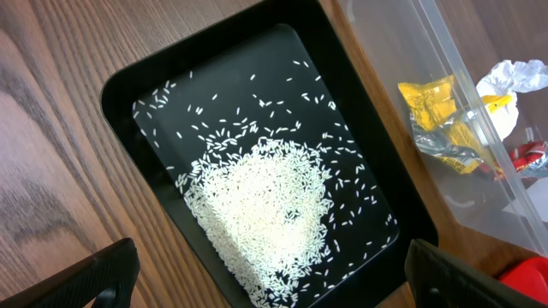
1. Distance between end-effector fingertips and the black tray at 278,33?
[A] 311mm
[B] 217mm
[B]
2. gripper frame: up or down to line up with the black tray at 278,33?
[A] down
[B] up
[B]
